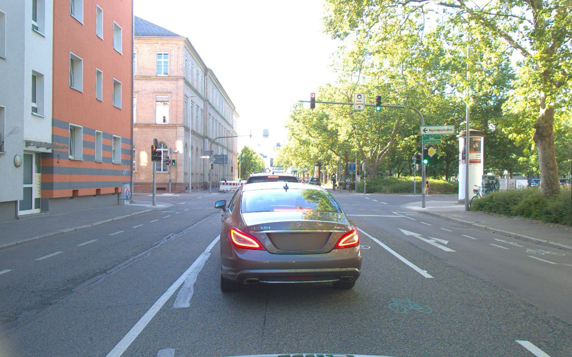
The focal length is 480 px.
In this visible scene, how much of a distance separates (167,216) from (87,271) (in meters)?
11.5

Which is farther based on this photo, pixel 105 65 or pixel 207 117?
pixel 207 117

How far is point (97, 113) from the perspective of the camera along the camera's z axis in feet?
72.4

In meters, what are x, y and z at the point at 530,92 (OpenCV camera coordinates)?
(8.35, -2.77, 16.75)

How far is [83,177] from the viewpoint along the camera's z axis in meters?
20.5

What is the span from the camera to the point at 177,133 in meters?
44.1

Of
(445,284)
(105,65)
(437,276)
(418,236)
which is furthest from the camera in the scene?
(105,65)

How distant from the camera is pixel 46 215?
1751 centimetres

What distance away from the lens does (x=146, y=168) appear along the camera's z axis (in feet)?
145

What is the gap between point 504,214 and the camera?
1918 cm

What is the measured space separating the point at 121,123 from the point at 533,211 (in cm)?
1983

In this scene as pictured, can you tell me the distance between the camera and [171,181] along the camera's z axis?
43776 millimetres

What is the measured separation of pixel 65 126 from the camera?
61.5 ft

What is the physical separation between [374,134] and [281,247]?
144ft

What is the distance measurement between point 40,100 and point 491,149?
142ft

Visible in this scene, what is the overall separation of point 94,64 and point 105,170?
4759mm

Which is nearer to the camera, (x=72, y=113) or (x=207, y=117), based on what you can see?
(x=72, y=113)

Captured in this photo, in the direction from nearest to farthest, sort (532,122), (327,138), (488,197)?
(532,122) < (488,197) < (327,138)

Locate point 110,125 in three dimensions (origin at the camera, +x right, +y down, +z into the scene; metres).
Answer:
(-8.91, -2.34, 23.75)

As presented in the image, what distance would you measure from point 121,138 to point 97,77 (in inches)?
152

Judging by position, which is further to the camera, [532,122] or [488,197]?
[488,197]

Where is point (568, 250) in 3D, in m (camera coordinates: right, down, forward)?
(6.48, 1.68, 11.21)

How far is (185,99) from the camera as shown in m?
45.2
